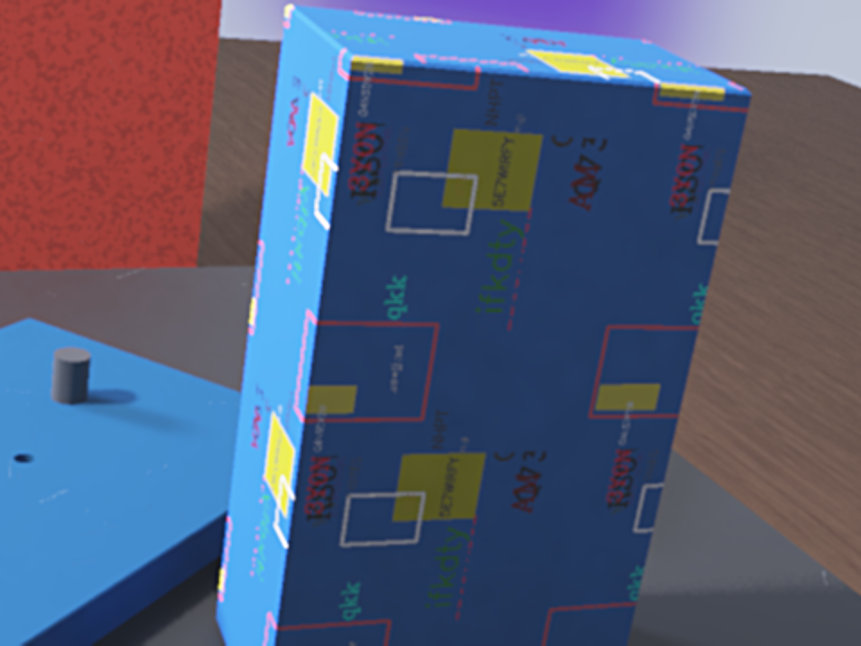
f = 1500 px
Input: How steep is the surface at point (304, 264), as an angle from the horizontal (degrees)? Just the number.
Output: 90
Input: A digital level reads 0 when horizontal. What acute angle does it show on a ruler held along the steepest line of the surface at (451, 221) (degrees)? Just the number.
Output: 90
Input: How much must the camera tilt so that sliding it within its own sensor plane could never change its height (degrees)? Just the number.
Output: 69
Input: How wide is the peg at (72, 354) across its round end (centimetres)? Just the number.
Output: 1.1
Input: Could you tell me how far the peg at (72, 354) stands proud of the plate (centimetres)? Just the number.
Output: 1.4
